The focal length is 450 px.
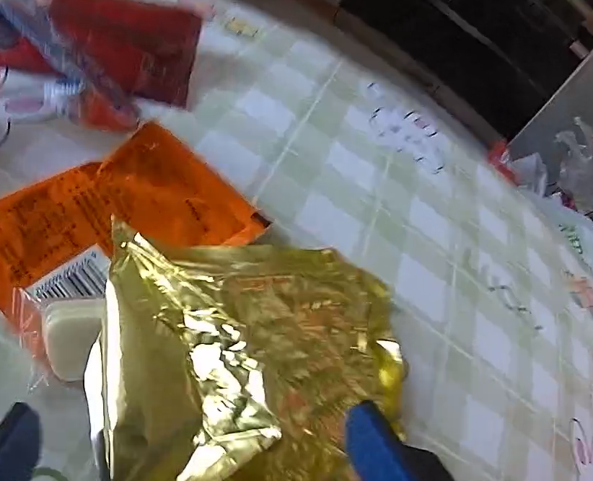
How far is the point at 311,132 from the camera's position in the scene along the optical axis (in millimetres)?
290

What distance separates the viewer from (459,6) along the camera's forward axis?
5.020 ft

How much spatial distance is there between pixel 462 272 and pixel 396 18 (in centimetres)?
173.0

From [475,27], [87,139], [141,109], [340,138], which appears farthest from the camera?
[475,27]

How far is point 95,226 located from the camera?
0.553 feet

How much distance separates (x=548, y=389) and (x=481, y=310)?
8.6 cm

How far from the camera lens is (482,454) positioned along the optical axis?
0.209 meters

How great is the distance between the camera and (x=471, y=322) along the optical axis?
0.261 metres

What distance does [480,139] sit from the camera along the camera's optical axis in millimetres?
1803

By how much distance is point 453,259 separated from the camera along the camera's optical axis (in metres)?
0.288

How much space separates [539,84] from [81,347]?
190.9 centimetres

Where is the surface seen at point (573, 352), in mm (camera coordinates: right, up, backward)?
(244, -84, -318)

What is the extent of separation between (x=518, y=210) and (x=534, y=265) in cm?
6.6

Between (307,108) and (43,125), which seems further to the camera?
(307,108)

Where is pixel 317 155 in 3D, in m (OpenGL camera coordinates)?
(0.015, 0.053, -0.278)

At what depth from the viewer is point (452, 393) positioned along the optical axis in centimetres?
22.1

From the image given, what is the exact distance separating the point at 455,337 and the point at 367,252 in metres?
0.073

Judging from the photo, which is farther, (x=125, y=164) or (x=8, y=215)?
(x=125, y=164)

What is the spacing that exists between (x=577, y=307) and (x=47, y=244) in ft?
1.422

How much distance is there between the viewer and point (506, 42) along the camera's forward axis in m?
1.520

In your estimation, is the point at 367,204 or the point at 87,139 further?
the point at 367,204

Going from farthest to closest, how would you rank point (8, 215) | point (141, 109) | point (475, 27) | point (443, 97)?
1. point (443, 97)
2. point (475, 27)
3. point (141, 109)
4. point (8, 215)

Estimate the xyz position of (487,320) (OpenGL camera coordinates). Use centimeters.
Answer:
(12.8, -4.8, -27.1)
